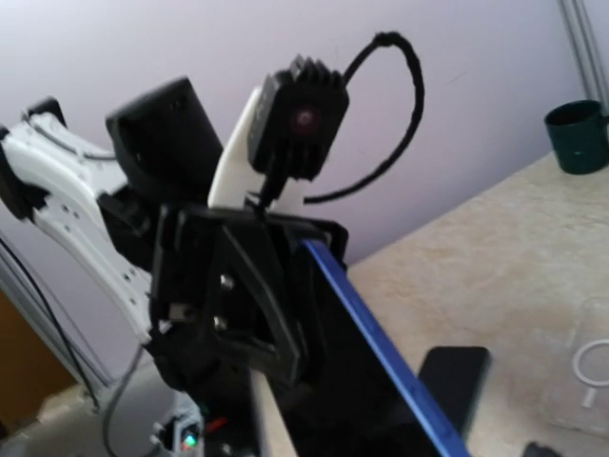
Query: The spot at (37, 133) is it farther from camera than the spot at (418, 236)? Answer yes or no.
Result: no
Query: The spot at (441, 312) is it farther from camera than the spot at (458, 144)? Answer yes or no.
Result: no
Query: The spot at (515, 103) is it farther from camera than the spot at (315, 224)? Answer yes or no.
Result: yes
